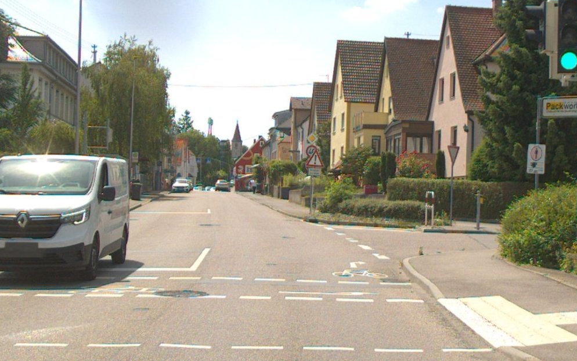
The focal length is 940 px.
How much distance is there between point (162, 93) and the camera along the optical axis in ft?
244

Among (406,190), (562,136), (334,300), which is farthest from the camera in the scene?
(406,190)

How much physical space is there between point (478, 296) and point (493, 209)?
81.5 feet

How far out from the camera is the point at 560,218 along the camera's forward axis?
18.6 metres

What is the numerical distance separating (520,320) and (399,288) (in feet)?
13.6

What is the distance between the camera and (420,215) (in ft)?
119

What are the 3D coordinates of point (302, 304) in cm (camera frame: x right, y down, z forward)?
(19, 161, 1282)

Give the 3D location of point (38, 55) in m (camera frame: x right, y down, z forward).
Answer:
(-17.62, -8.44, 66.73)

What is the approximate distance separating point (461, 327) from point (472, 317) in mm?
702

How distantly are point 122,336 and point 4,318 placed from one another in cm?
222

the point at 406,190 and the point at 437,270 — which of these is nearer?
the point at 437,270

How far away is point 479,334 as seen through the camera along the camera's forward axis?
33.2ft

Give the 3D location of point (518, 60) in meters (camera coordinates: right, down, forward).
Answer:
(9.01, -4.50, 36.49)

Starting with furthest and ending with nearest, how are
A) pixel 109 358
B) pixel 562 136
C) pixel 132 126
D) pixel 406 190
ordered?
1. pixel 132 126
2. pixel 406 190
3. pixel 562 136
4. pixel 109 358

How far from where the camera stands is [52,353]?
29.4 ft

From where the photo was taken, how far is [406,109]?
65.1 meters

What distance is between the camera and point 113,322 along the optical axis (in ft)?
36.2

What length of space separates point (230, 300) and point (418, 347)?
4335mm

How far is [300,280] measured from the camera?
16084 millimetres

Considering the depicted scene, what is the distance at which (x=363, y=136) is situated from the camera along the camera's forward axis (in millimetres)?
67771

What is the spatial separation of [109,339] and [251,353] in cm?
166

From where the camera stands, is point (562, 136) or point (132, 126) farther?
point (132, 126)

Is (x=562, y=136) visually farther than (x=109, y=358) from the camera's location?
Yes
